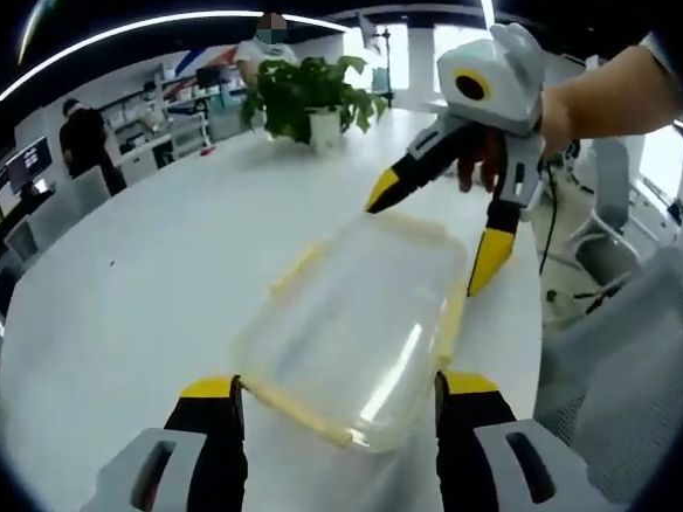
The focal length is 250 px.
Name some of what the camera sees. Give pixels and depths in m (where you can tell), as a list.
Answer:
- white worktop [133, 283]: 0.261 m
- clear plastic food container [356, 330]
- potted plant [309, 96]: 0.509 m

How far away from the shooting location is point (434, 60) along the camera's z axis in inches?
147.50

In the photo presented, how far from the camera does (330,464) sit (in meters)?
0.12

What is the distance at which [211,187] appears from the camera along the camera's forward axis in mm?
499

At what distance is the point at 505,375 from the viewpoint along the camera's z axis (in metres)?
0.16

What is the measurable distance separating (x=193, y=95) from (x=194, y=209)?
500.2cm

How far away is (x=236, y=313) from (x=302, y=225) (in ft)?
0.54

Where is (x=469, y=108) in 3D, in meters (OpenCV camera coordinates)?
(0.095, -0.110, 0.142)

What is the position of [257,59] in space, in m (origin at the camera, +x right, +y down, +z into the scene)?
(-0.495, -1.183, 1.074)

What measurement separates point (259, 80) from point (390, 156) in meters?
0.39

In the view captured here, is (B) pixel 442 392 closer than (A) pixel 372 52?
Yes

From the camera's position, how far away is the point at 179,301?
0.786ft

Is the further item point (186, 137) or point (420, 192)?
point (186, 137)

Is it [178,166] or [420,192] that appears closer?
[420,192]

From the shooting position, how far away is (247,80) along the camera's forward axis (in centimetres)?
114.3

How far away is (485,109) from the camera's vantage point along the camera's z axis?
0.13 meters

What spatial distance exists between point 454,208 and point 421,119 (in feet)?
3.43

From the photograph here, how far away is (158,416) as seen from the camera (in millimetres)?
134
